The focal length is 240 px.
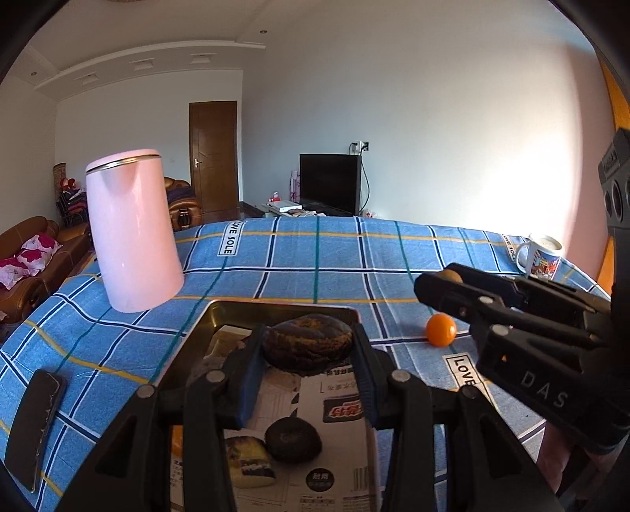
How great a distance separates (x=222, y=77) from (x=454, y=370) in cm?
480.6

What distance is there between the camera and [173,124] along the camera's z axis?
299.8 cm

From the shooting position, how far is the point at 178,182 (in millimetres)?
3170

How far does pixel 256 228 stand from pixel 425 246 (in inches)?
12.56

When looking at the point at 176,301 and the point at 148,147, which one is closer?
the point at 176,301

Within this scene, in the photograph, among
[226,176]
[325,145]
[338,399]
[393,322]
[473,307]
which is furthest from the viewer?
[226,176]

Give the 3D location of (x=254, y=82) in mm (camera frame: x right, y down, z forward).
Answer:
(-840, -2923, 2871)

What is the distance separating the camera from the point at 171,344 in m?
0.23

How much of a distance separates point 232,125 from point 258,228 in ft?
13.94

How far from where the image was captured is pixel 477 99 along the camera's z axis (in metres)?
0.79

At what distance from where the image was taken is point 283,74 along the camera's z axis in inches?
87.04

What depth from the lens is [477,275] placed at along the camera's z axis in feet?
0.41

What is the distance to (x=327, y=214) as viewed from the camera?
6.111 ft

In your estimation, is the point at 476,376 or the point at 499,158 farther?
the point at 499,158

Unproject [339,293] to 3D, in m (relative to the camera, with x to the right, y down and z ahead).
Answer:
(0.043, 0.033, 0.332)

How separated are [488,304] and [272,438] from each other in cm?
14.3

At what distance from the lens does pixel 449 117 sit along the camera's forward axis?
98.8 centimetres
